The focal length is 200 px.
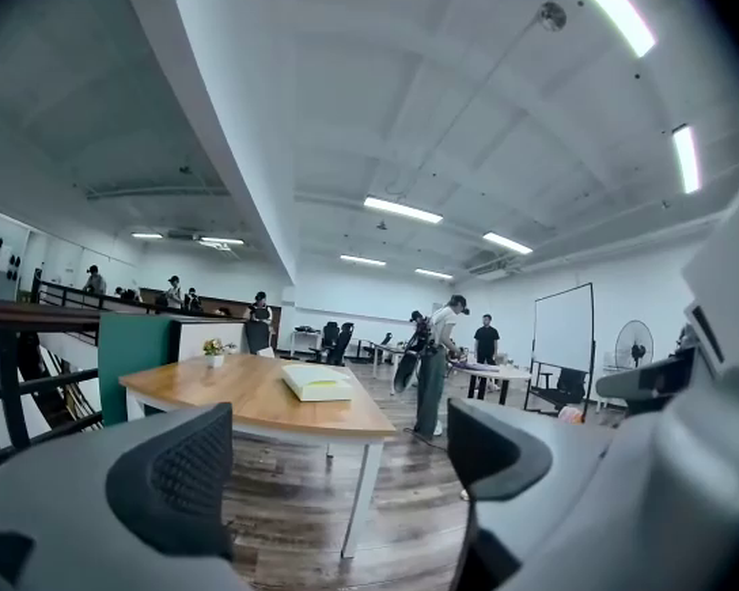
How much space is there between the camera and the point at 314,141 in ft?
8.093

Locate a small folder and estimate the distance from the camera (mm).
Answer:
[317,382], 748 mm

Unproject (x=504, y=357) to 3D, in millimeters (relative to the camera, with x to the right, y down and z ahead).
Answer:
(3552, 1578, 4785)

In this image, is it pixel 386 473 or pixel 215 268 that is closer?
pixel 386 473

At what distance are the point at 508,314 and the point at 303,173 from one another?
18.993 feet

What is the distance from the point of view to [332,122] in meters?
2.180

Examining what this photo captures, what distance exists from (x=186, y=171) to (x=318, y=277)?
4.010 m

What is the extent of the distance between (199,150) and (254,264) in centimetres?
332.4

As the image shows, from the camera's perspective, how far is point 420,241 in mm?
5182

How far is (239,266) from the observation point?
4.889 metres

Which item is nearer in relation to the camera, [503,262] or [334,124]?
[334,124]

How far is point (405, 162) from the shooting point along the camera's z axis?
9.344ft

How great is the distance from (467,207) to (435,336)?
116.49 inches

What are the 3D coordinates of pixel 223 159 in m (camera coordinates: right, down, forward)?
(-1.013, -1.001, 1.101)

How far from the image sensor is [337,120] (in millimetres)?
2150

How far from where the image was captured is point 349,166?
2979mm

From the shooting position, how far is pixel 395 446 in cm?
162.9

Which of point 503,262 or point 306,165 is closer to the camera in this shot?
point 306,165
